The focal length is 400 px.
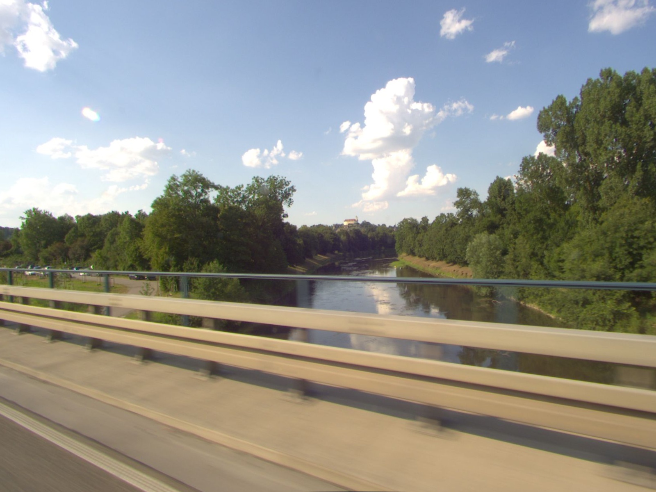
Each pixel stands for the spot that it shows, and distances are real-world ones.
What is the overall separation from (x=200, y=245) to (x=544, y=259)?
199 ft

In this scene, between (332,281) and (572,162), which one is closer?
(332,281)

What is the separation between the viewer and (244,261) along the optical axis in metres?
76.2

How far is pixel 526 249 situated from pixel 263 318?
238 feet

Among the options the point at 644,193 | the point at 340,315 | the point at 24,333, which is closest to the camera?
the point at 340,315

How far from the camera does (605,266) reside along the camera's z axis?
143 ft

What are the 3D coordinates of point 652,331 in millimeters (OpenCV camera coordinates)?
(29751, 7485, 34903)

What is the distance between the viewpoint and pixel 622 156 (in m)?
58.1

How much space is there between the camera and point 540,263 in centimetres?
7010

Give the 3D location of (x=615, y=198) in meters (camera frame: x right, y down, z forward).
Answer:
(43.84, -6.92, 58.82)

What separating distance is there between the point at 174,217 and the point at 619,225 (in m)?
63.9

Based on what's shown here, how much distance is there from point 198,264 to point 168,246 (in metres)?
5.38

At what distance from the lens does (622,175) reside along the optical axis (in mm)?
57905

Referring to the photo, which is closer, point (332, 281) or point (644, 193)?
point (332, 281)

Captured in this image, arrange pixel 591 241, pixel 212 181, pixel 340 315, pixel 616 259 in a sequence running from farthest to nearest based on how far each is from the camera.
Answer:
pixel 212 181 → pixel 591 241 → pixel 616 259 → pixel 340 315

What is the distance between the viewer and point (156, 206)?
2774 inches

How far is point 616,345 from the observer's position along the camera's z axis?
1583 inches

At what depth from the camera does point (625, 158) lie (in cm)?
5757

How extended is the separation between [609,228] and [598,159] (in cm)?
2010

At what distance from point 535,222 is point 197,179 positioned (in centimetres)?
6092

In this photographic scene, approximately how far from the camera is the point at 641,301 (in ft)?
146

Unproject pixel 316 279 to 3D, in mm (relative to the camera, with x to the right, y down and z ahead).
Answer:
(-135, 389, 4888)

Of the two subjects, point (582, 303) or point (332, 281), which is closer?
point (332, 281)
